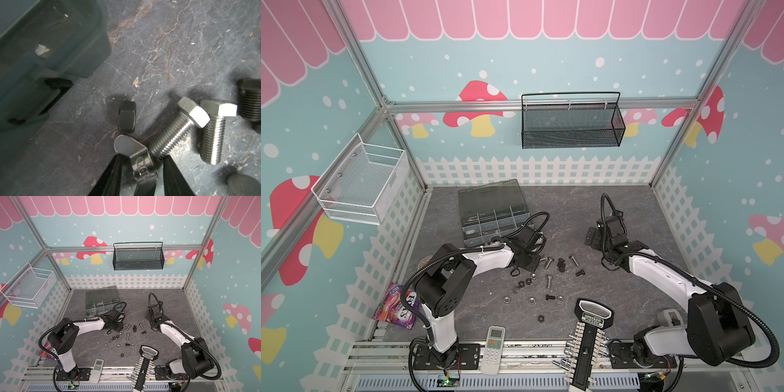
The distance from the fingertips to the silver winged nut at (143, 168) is 1 centimetre.
